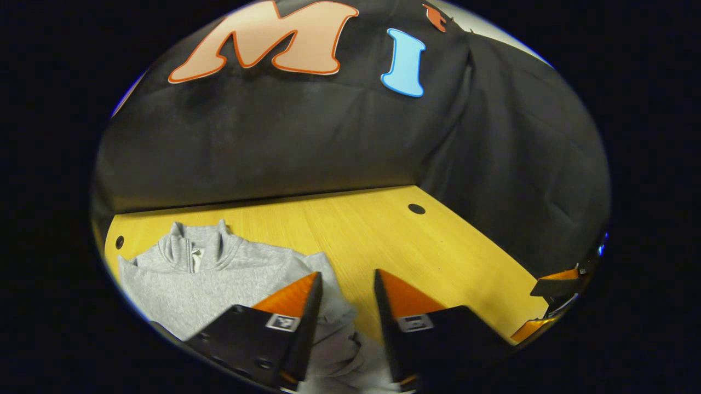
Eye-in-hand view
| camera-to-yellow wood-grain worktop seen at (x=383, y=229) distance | 354 mm |
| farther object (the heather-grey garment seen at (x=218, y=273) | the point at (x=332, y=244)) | The point at (x=332, y=244) |
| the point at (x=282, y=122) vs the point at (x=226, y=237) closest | The point at (x=226, y=237) |
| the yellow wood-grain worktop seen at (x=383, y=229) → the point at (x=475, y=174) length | 382 mm |
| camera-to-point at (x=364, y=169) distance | 424 mm |
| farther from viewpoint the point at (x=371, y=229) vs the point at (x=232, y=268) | The point at (x=371, y=229) |
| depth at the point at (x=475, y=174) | 450 mm |
